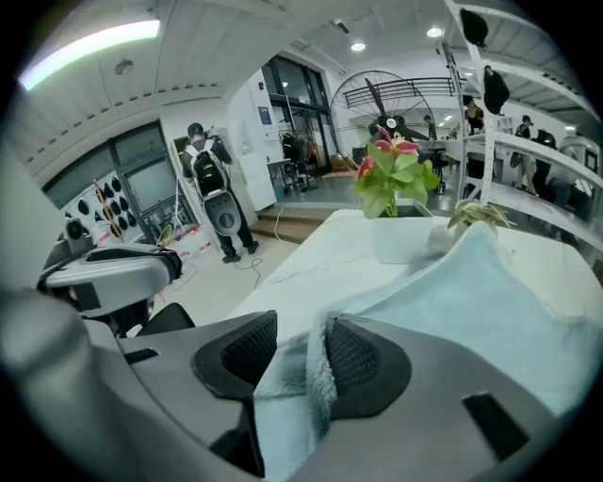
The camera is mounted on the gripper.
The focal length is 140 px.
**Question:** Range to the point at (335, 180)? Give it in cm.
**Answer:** 343.0 centimetres

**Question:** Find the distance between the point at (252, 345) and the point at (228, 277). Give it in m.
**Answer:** 1.661 metres

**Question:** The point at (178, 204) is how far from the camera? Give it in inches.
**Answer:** 77.2 inches

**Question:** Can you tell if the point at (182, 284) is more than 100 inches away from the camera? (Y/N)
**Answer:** N

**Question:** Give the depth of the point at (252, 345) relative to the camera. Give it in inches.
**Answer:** 3.0 inches

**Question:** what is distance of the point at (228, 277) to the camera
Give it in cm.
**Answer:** 149.2 centimetres

